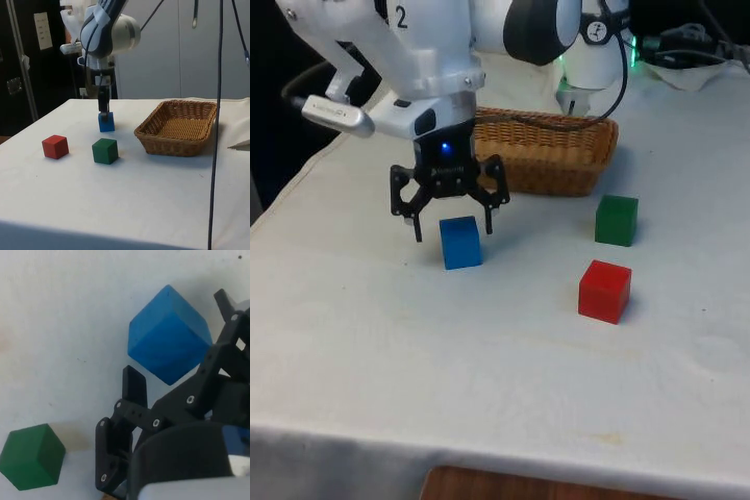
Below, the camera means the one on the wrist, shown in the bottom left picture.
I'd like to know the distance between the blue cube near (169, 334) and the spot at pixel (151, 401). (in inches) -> ~4.9 inches
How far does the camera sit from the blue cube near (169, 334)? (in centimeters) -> ~23.0 centimeters
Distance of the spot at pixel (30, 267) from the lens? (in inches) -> ~10.2 inches
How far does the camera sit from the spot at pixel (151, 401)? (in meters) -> ~0.339 meters
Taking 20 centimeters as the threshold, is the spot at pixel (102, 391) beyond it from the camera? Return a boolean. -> true
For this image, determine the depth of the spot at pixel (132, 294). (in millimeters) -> ~267 millimeters
